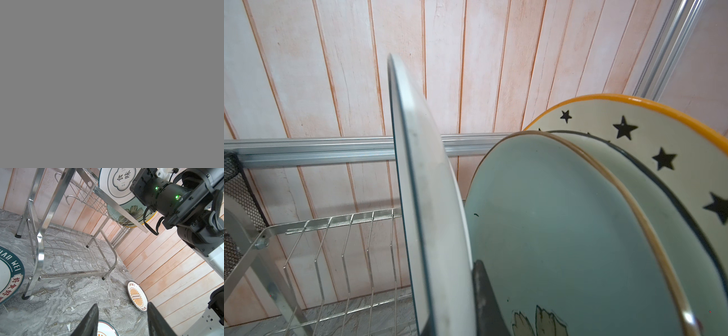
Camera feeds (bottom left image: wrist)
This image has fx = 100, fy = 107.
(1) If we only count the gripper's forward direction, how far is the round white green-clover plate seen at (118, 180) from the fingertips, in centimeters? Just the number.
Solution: 32
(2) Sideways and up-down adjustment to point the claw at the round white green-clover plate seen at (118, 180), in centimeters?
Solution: left: 1, up: 14
